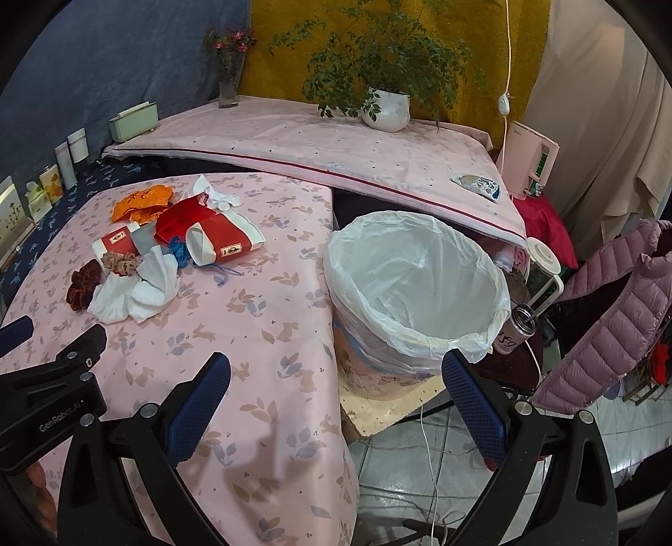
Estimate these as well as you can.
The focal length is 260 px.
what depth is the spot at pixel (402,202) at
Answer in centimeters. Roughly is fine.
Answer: Around 45cm.
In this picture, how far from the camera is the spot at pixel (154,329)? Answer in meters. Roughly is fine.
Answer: Close to 0.24m.
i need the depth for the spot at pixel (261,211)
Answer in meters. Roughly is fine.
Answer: 0.40m from the camera.
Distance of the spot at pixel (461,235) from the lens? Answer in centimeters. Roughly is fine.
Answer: 39cm, roughly.
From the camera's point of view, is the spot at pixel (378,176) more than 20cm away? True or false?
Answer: True
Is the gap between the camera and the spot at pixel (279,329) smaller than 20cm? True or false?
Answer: False
